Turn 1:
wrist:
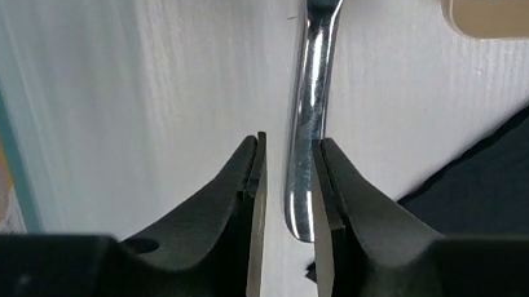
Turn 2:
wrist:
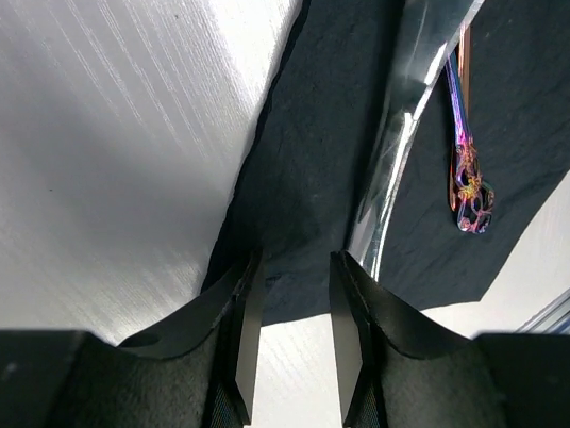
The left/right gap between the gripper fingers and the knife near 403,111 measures 1.4 in right.
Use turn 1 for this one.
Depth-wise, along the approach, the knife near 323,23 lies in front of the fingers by 2.1 in.
